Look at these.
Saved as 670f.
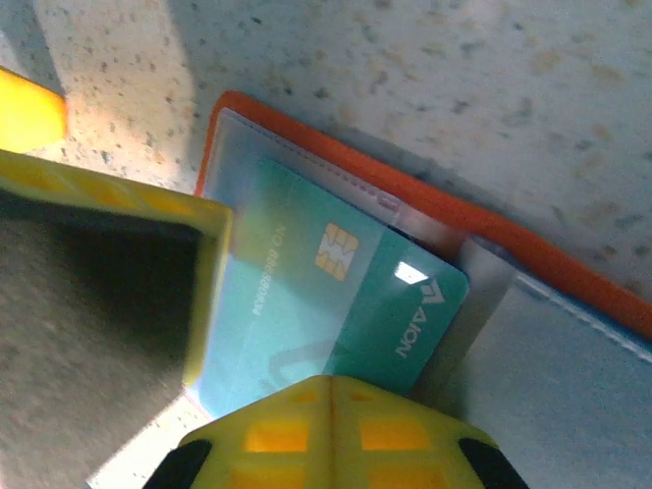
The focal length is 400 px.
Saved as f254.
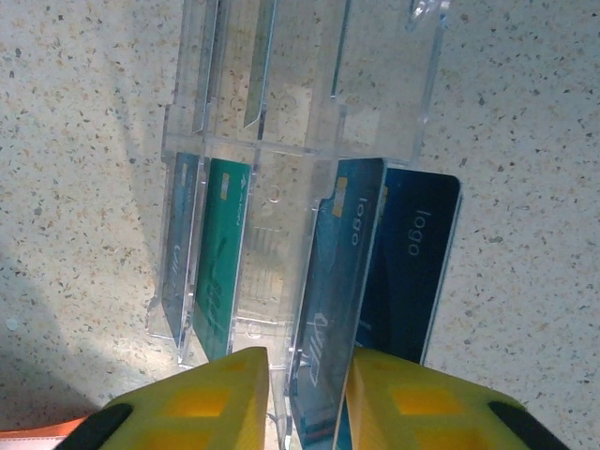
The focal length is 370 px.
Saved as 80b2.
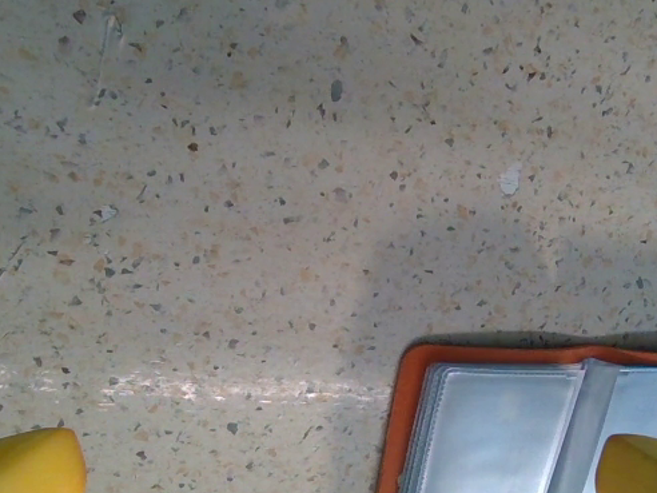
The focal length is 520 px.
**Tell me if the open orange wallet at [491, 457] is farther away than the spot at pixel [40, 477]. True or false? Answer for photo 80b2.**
true

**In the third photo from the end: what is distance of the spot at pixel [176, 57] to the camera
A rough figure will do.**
I'd say 107 millimetres.

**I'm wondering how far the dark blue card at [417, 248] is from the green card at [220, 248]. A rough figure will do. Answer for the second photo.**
My estimate is 84 millimetres.

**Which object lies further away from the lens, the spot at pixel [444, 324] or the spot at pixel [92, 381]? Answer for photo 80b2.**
My answer is the spot at pixel [444, 324].

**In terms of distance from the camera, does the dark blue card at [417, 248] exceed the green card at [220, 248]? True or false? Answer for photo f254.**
false

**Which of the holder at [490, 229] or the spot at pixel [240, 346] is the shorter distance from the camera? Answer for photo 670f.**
Pretty sure it's the holder at [490, 229].

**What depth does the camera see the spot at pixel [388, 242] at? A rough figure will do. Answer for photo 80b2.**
Close to 159 millimetres.

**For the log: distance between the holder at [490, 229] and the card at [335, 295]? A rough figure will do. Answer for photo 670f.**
Around 35 millimetres, point to point.

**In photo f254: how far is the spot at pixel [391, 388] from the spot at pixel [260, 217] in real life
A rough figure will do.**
Approximately 143 millimetres.

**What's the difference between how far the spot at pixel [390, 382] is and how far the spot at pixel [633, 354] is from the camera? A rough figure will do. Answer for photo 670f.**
Roughly 23 millimetres.

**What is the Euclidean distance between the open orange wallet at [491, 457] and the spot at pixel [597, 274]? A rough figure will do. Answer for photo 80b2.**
75 millimetres or so.

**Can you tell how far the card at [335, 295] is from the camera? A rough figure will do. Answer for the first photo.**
Depth: 87 millimetres.

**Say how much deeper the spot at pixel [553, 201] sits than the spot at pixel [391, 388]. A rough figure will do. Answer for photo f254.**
My estimate is 127 millimetres.

